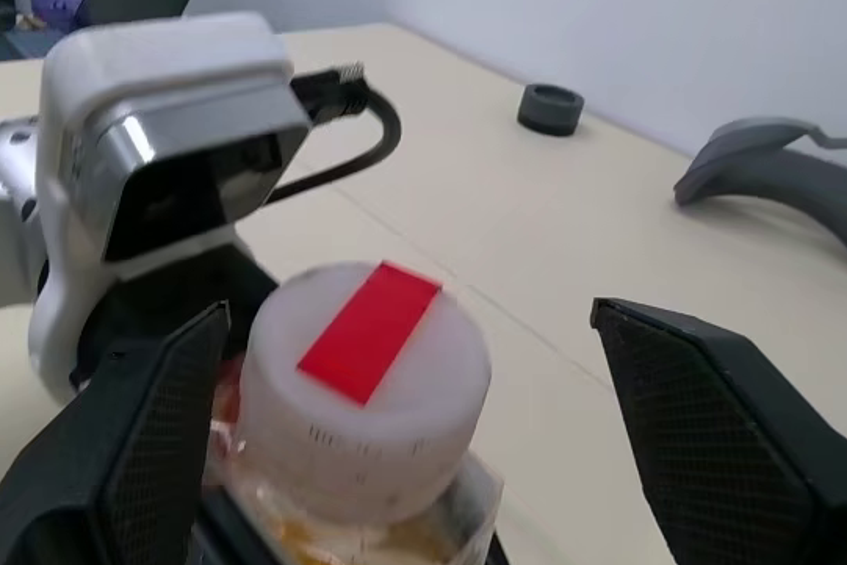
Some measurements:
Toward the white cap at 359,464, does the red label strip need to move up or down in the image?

Down

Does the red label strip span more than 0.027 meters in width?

No

